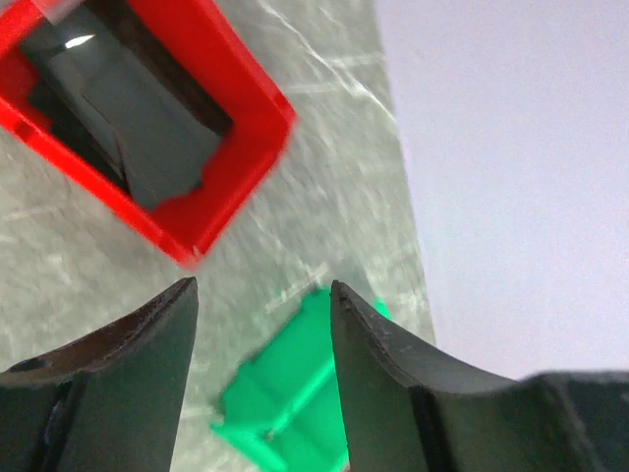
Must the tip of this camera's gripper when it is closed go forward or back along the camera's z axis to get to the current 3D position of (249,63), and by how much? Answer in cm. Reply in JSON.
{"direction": "forward", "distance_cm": 10.0}

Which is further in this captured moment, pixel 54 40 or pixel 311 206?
pixel 311 206

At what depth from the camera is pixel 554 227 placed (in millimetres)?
396

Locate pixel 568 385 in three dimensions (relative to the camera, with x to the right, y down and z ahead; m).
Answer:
(0.020, 0.012, 0.035)

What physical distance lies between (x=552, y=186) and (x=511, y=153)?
44mm

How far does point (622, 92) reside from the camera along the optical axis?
11.99 inches

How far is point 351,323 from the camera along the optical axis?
0.109m

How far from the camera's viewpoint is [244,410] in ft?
1.171

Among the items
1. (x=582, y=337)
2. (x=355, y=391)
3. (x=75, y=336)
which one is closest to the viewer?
(x=355, y=391)

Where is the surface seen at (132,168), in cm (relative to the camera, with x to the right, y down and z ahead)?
(-12.3, -4.6, 27.8)

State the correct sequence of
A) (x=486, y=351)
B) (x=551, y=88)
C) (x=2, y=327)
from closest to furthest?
(x=2, y=327), (x=551, y=88), (x=486, y=351)

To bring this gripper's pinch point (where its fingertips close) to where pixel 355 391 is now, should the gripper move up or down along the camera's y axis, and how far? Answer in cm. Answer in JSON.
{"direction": "down", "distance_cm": 1.9}

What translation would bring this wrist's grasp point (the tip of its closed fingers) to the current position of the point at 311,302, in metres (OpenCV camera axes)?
(0.014, 0.048, 0.276)

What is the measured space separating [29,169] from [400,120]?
347 mm

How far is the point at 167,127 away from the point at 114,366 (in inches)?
9.57

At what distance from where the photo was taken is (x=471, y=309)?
1.777ft

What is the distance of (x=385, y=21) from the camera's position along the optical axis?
40.3 centimetres

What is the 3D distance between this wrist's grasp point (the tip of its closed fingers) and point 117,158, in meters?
0.179

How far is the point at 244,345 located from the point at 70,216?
0.640 feet

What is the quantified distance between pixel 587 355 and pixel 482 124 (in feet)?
0.856

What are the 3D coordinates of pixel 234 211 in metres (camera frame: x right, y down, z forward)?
(-0.059, -0.018, 0.308)

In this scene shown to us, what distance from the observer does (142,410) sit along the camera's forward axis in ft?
0.293

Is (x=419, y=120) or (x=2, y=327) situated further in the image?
(x=419, y=120)

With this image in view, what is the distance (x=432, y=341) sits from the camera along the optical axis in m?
0.627

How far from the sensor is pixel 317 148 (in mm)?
398

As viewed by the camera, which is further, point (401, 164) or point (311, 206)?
point (401, 164)

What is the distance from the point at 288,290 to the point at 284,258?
3.5 centimetres
